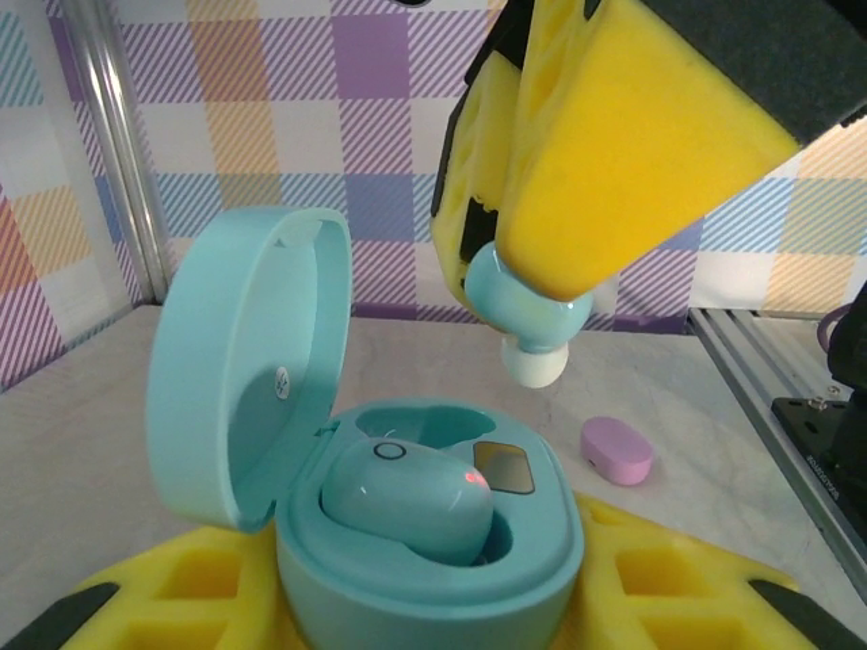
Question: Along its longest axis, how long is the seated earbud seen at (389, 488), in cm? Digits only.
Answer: 2.0

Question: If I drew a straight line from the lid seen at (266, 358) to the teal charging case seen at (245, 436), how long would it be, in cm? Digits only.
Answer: 1.3

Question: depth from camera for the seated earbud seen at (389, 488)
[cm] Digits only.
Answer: 6.1

